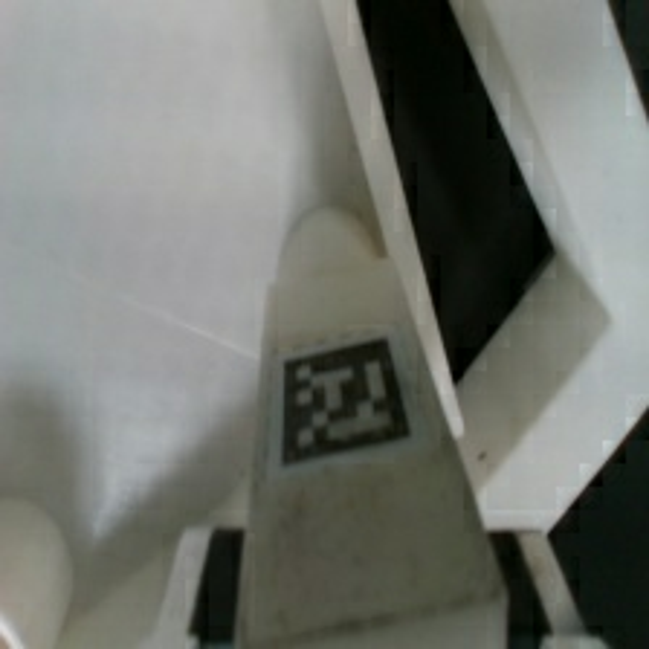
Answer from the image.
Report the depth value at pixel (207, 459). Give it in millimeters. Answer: The camera is 133 millimeters from pixel (207, 459).
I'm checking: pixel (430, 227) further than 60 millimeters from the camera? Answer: Yes.
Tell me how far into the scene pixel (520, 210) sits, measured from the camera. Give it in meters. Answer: It's 0.13 meters away.
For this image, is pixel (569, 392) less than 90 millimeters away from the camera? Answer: No.
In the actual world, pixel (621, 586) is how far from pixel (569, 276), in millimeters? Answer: Just about 87 millimeters.
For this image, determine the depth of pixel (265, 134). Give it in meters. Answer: Its depth is about 0.13 meters.
